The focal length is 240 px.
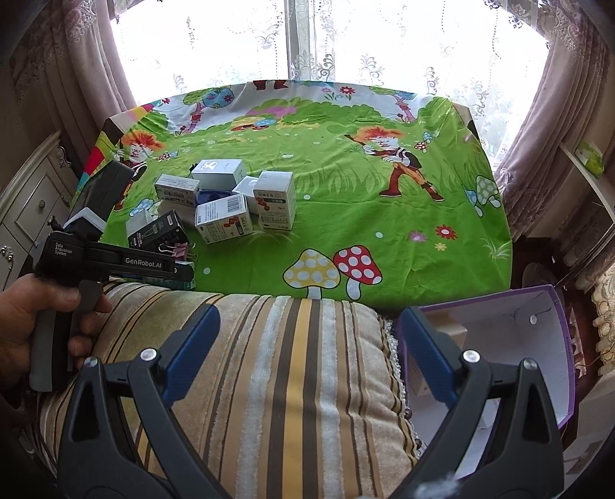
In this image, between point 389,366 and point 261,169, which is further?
point 261,169

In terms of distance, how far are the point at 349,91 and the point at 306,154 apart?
1.085 feet

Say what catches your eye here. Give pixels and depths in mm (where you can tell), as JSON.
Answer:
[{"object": "cloth", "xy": [365, 230], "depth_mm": 314}, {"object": "purple-edged open box", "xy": [538, 345]}, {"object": "cushion", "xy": [300, 384], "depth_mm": 132}]

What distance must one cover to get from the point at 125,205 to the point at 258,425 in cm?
46.2

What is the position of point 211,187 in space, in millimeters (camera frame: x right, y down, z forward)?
(-166, -87, 367)

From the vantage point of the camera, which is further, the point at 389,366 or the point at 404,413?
the point at 389,366

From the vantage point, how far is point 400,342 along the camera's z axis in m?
0.216

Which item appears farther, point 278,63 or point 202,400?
point 278,63

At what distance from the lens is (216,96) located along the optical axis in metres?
0.587

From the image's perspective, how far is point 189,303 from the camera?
19.5cm

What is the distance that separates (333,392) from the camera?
13.0cm

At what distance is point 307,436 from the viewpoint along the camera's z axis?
0.323ft

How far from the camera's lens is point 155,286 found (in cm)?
23.8

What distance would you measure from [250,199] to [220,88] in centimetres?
53.9

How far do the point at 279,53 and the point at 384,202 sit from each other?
640 millimetres

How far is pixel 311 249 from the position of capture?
29.6 cm

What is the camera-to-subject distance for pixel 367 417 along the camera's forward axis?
11.8 centimetres

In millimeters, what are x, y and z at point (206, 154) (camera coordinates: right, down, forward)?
(-224, -179, 447)
